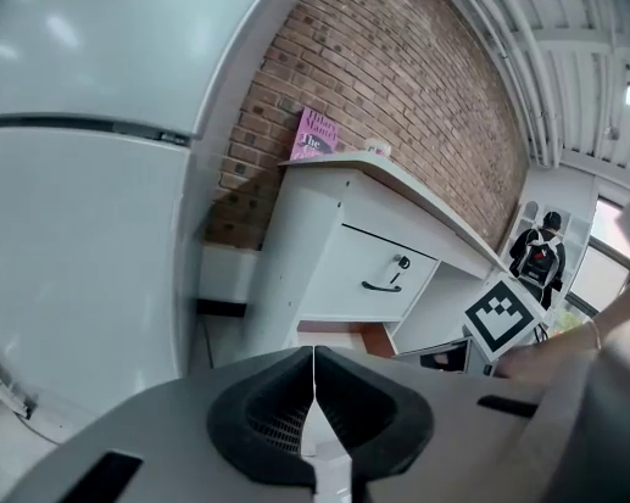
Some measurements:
distance from camera to the spot at [414, 258]? ~360 millimeters.
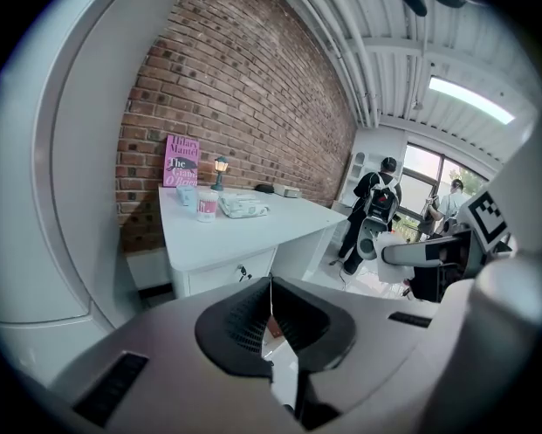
distance from camera to the spot at [215, 286]? ~334 millimeters.
